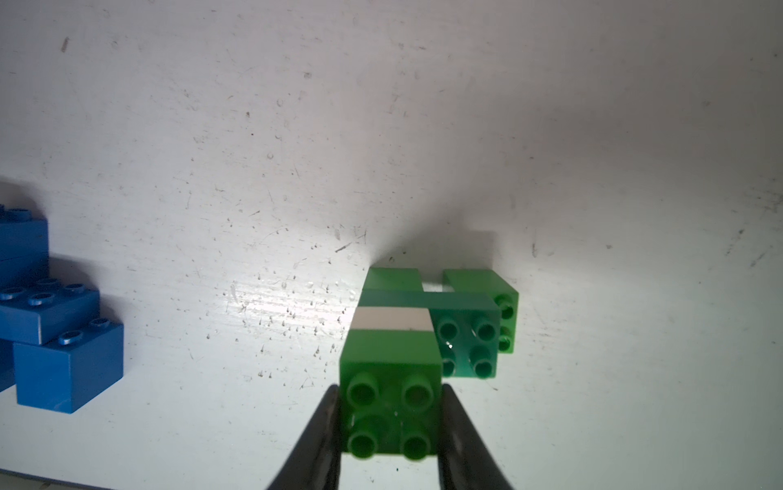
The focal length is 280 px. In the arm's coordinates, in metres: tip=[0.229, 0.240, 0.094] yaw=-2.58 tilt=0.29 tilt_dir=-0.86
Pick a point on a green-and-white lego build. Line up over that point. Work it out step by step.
Green-and-white lego build: pixel (465, 334)
Going straight down, the gripper lands at: (391, 399)
Gap right in the image ~ 0.032 m
Gap up in the image ~ 0.007 m
Image right, in the arm's axes = (cos(yaw), sin(yaw)) = (cos(-2.58), sin(-2.58)) = (-0.846, -0.533)
Image up, in the arm's axes = (-sin(yaw), cos(yaw)) = (0.533, -0.846)
Move = gap right * image right + gap up * image up = 0.032 * (-0.846, -0.533) + 0.007 * (0.533, -0.846) = (-0.023, -0.023) m
Goal = tip + move = (0.229, 0.240) + (-0.023, -0.023) = (0.206, 0.217) m
Distance to move = sqrt((-0.023)**2 + (-0.023)**2) = 0.033 m
Lined up before moving (within 0.02 m)? 0.033 >= 0.02, so no
